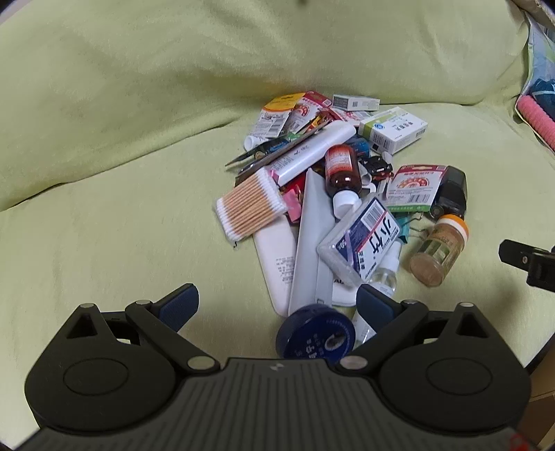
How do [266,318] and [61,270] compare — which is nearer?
[266,318]

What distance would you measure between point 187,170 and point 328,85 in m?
0.328

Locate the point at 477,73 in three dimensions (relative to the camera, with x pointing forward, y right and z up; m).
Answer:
(0.475, 0.558, 0.438)

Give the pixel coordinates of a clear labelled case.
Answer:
(360, 241)

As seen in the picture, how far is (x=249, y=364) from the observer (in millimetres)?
61

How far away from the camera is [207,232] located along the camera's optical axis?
0.310 metres

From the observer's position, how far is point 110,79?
1.048 feet

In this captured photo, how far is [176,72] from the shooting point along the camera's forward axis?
0.363 metres

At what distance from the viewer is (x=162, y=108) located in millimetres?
402

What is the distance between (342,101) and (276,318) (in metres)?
0.387

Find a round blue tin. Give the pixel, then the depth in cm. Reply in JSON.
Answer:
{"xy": [313, 335], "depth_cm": 18.9}

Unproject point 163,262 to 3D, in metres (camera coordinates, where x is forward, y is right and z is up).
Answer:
(0.282, -0.138, -0.041)

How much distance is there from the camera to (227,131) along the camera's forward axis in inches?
18.27

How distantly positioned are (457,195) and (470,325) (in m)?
0.268

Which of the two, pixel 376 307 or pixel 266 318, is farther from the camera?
pixel 266 318

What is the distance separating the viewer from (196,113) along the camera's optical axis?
44.8cm

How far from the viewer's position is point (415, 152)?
38.7 centimetres

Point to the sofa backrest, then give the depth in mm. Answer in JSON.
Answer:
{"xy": [242, 51], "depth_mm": 381}

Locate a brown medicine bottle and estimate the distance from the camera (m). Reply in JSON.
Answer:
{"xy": [342, 173], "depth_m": 0.297}

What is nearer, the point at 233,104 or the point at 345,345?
the point at 345,345

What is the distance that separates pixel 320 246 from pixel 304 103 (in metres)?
0.347
